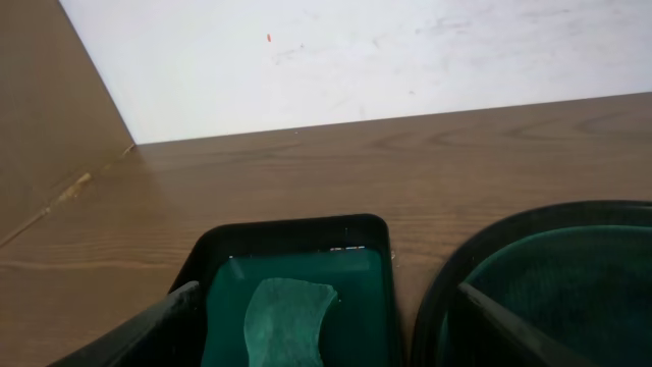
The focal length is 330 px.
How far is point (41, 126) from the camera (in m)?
0.537
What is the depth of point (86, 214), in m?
0.502
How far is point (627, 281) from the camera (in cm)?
25.6
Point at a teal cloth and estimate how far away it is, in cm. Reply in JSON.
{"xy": [287, 321], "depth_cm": 24.8}
